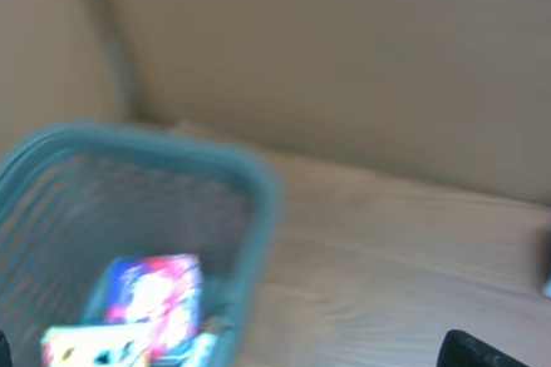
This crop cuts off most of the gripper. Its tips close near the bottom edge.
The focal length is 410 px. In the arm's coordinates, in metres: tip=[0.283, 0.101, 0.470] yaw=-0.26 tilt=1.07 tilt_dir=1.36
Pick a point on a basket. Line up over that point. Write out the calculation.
Basket: pixel (104, 193)
Going straight down, the gripper lands: below the image
Error right in the image ≈ -0.168 m
Error up in the image ≈ 0.283 m
Image right, in the arm's axes = (cos(yaw), sin(yaw)) = (cos(-0.26), sin(-0.26)) = (0.966, -0.257)
Image up, in the arm's axes = (-sin(yaw), cos(yaw)) = (0.257, 0.966)
Move = error right × image right + error up × image up = -0.168 × (0.966, -0.257) + 0.283 × (0.257, 0.966) = (-0.090, 0.317) m
Target = tip + move = (0.283, 0.101) + (-0.090, 0.317) = (0.193, 0.418) m
Distance to move = √((-0.090)² + 0.317²) = 0.330 m
Already lined up (within 0.02 m)? 0.330 ≥ 0.02, so no
